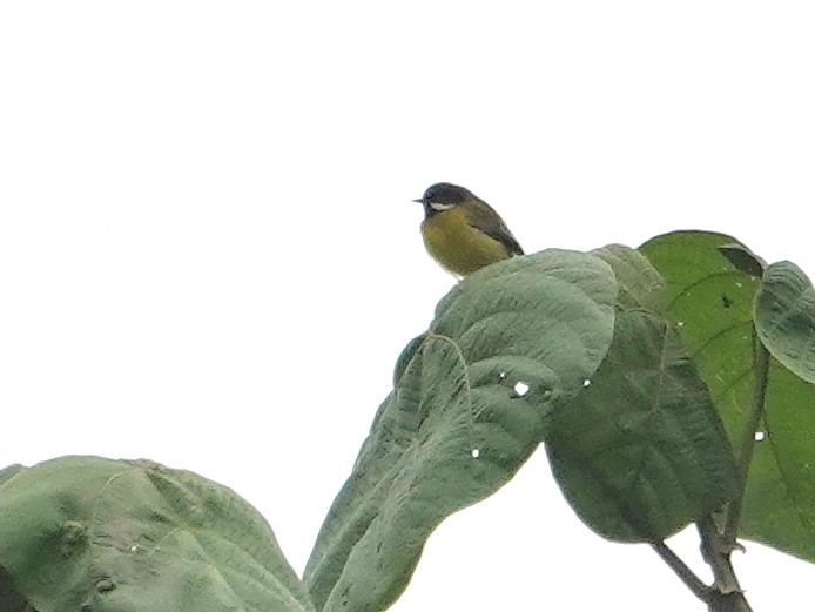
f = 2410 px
Camera-to-large green leaf near (640,424) range? Reply in plain English.
Answer: The large green leaf near (640,424) has a depth from the camera of 1.84 meters.
How much distance separates the camera from the leaf stem near (748,442)? Reply in plain English.
Answer: The z-distance from the camera to the leaf stem near (748,442) is 1.82 meters.
How wide do my fingers need to spread to hold the leaf stem near (748,442)? Reply in plain English.
Answer: A grasp on the leaf stem near (748,442) requires a jaw opening of about 0.01 meters.
distance the large green leaf near (640,424) and the leaf stem near (748,442)
Reply in plain English.
Answer: The leaf stem near (748,442) lies at a distance from the large green leaf near (640,424) of about 0.08 meters.
